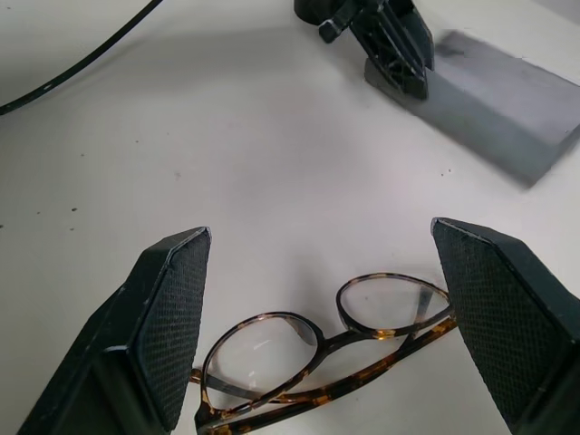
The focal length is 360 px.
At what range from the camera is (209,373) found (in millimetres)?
160

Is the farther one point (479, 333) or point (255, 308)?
point (255, 308)

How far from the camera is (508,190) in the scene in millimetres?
244

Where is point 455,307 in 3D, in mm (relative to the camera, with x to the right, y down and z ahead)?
(43, 23, 89)

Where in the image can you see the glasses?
(322, 362)

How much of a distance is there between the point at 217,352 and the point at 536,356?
0.443ft

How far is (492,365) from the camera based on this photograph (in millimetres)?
73

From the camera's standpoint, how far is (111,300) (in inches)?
2.55

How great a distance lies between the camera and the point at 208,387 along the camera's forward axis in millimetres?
157

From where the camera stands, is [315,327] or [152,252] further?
[315,327]

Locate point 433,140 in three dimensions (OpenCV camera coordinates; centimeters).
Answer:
(11.3, -5.8, 27.1)

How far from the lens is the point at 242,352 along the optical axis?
167 mm

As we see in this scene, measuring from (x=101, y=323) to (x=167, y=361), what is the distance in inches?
0.57

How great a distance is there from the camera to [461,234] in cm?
8.6

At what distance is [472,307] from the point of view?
0.080m

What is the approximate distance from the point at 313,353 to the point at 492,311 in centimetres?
10.9

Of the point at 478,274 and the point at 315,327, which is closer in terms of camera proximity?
the point at 478,274
